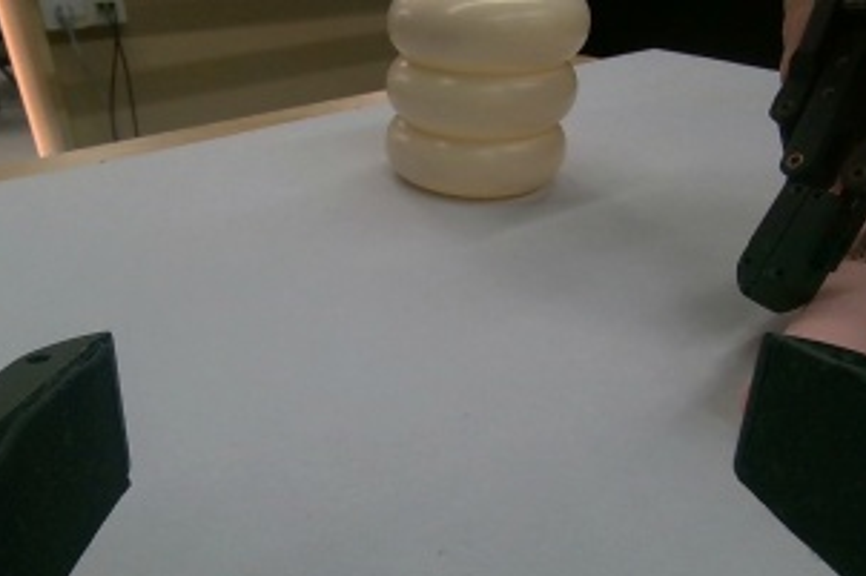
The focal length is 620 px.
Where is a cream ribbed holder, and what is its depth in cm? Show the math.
Position in the image: (480, 84)
Edges: (391, 98), (572, 98)
Size in pixels = 572 - 391 = 181 px
Actual size ≈ 9.3 cm
Distance from the camera = focal length · actual size / size in pixels = 620 · 9.3 / 181 = 31.9 cm
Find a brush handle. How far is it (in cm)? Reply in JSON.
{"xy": [844, 319], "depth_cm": 20.8}
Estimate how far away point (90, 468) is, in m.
0.080
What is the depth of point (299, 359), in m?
0.228
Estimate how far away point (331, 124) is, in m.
0.459
